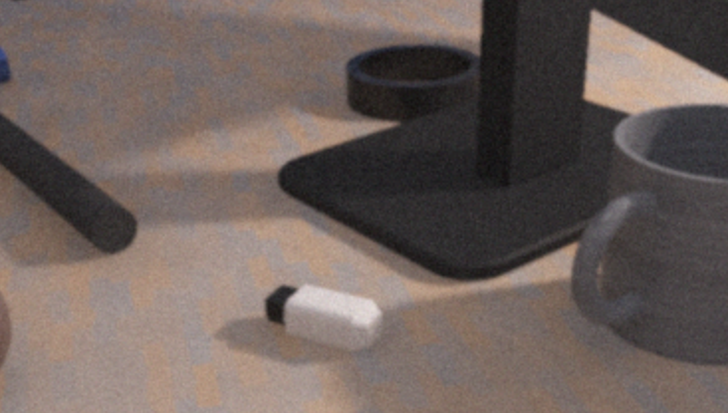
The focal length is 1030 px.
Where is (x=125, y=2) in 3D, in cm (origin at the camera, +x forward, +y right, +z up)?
(98.4, -22.4, 19.0)

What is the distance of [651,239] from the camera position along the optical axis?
40.6 cm

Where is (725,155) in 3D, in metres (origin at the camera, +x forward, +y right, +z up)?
(0.463, 0.159, 0.022)

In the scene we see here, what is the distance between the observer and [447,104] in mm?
672

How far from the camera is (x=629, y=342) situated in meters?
0.430

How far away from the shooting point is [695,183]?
38.6 centimetres

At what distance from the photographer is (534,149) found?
555 mm

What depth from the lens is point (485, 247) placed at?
49.2 centimetres

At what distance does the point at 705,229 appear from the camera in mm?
391

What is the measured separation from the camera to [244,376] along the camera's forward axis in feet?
1.364

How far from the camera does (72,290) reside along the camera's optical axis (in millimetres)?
485
